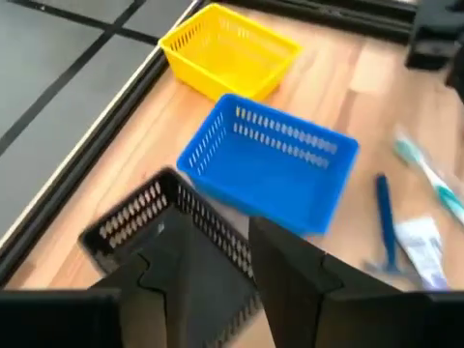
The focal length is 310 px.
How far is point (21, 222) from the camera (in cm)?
33.8
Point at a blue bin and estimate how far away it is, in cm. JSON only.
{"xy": [263, 159], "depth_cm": 37.1}
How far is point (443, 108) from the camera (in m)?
0.39
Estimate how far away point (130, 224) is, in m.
0.32
